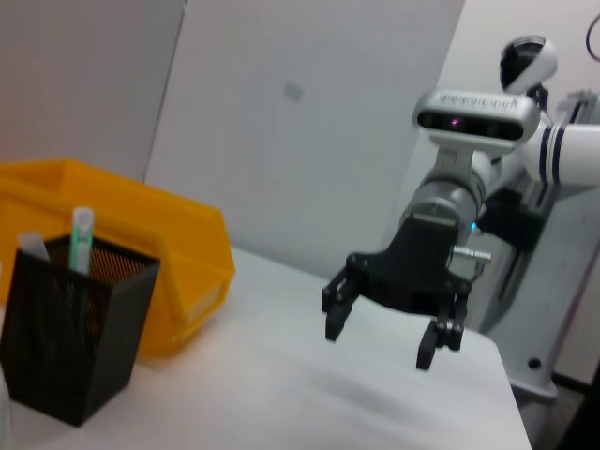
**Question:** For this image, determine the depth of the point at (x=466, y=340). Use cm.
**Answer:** I'd estimate 79.7 centimetres.

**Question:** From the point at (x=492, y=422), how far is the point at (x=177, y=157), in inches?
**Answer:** 23.4 inches

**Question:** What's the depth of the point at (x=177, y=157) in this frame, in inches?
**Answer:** About 36.0 inches from the camera.

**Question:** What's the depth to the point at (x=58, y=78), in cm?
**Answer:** That's 63.8 centimetres.

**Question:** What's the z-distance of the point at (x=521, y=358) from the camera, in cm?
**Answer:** 186.1 centimetres.

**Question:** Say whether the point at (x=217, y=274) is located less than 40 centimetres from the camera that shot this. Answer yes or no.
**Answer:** no

